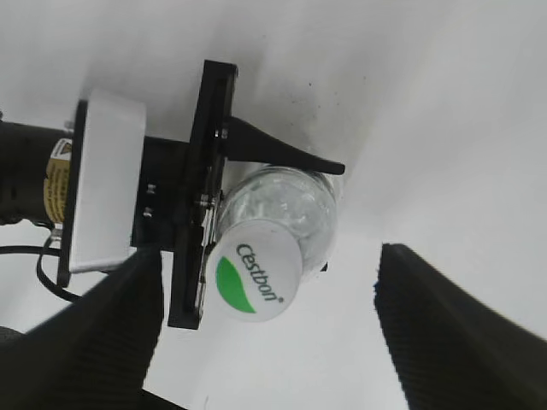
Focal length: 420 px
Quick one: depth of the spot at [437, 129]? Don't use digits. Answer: twenty-nine centimetres
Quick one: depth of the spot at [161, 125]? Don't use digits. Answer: thirty-one centimetres
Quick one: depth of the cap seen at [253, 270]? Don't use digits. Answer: fourteen centimetres
